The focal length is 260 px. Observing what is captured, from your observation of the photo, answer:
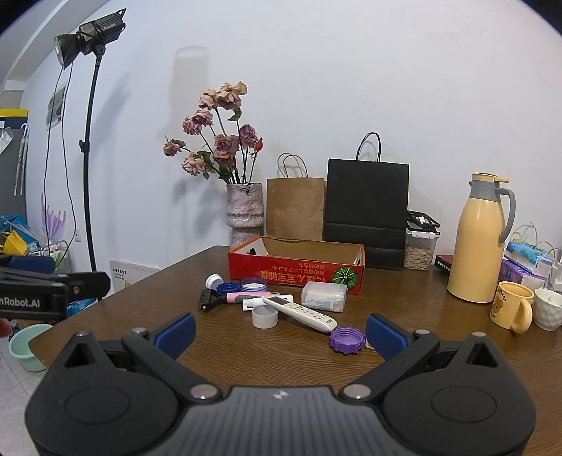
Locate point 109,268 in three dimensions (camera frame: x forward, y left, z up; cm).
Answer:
(131.9, 103.5, -9.4)

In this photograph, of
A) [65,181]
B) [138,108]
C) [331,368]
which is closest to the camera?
[331,368]

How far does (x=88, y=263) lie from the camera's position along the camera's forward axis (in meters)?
1.384

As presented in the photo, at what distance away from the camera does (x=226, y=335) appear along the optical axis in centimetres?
41.7

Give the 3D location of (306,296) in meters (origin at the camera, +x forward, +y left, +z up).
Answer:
(0.511, -0.049, -0.085)

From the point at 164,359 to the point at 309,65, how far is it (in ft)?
3.386

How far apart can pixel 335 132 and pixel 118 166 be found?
109.7 cm

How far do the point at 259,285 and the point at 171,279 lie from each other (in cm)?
24.5

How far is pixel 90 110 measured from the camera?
2.322 feet

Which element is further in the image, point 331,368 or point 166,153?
point 166,153

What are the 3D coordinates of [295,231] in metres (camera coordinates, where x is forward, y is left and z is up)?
(0.878, -0.046, 0.074)

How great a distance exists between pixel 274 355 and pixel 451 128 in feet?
3.003

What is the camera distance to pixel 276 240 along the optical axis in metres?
0.850

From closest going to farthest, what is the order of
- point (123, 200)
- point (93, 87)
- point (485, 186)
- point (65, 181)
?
point (485, 186) → point (93, 87) → point (123, 200) → point (65, 181)

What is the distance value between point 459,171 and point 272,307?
0.802 metres

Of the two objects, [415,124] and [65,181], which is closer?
[415,124]

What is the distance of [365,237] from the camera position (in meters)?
0.778

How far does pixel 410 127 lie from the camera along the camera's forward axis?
0.750 meters

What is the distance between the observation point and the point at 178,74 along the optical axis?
3.028 feet

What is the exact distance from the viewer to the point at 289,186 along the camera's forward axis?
0.872 metres

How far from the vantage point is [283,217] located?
0.893 m

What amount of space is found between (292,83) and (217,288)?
30.59 inches

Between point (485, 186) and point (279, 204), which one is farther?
point (279, 204)
